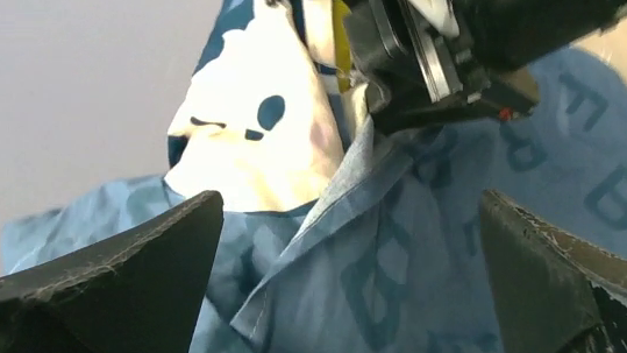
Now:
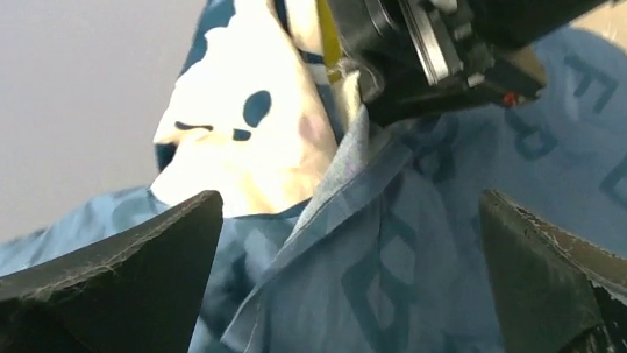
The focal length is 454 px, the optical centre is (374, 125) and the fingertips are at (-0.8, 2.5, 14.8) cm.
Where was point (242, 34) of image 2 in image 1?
[260, 39]
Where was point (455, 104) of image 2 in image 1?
[454, 116]
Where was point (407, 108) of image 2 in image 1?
[410, 119]
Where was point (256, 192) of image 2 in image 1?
[266, 190]
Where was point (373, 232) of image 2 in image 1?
[372, 233]
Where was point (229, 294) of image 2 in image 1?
[237, 282]
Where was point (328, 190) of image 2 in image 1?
[334, 193]
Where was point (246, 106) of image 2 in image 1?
[260, 109]
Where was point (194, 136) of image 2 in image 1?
[207, 132]
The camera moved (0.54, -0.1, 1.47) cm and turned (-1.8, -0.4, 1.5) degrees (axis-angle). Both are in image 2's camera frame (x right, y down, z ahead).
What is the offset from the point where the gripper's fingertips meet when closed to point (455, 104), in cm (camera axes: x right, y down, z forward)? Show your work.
Same point in image 1: (454, 116)
Lens distortion: small
Without the rotation = (454, 116) rotated by (1.8, 0.4, -1.5) degrees = (457, 100)
Parallax in y = 100 - 104 = -4 px, too small to triangulate
Estimated depth: about 18.5 cm
Right of the camera = (x - centre x) * depth / focal length = (455 - 374) * 18.5 / 454 = 3.3 cm
Down from the camera = (y - centre y) * depth / focal length = (104 - 125) * 18.5 / 454 = -0.9 cm
Offset = (right, down, depth) - fingertips = (3.3, -0.9, 18.5) - (-0.8, 2.5, 14.8) = (4.1, -3.4, 3.7) cm
Between the fingers? no
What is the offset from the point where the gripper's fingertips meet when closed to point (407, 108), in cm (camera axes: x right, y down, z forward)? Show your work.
Same point in image 1: (410, 119)
Lens distortion: small
Without the rotation = (410, 119) rotated by (1.8, 0.4, -1.5) degrees = (413, 104)
Parallax in x = 413 - 407 = 6 px, too small to triangulate
Estimated depth: about 18.7 cm
Right of the camera = (x - centre x) * depth / focal length = (407 - 374) * 18.7 / 454 = 1.4 cm
Down from the camera = (y - centre y) * depth / focal length = (108 - 125) * 18.7 / 454 = -0.7 cm
Offset = (right, down, depth) - fingertips = (1.4, -0.7, 18.7) - (-0.8, 2.5, 14.8) = (2.2, -3.2, 3.9) cm
Between the fingers? no
